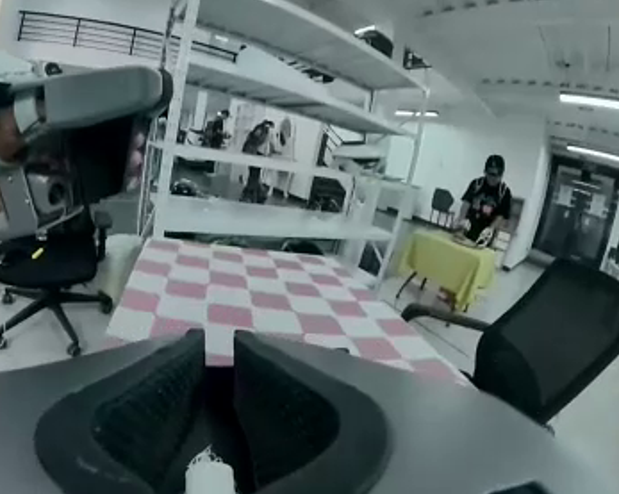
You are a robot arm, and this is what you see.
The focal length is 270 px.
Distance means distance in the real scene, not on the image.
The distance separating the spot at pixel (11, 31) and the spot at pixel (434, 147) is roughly nine hundred thirty centimetres.
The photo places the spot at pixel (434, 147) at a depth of five hundred fifty-six centimetres.
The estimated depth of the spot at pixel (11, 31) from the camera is two hundred three centimetres.
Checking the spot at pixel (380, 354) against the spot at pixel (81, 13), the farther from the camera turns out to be the spot at pixel (81, 13).
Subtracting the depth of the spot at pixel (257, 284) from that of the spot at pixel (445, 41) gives two hundred thirteen centimetres.
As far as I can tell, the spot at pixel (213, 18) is one hundred thirteen centimetres from the camera.
